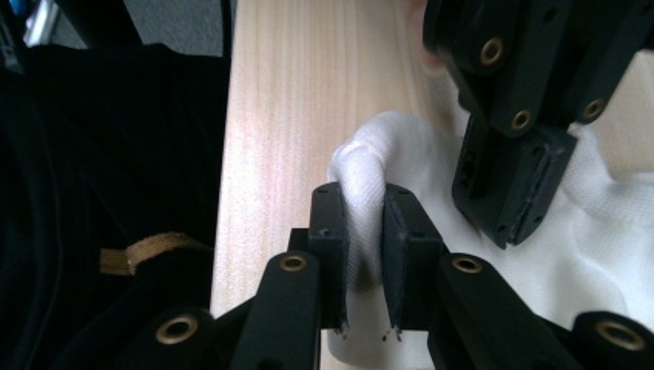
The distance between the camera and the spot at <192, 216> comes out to 230mm.
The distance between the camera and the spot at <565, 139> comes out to 76mm.
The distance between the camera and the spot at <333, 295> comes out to 74mm.
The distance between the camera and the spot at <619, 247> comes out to 95mm.
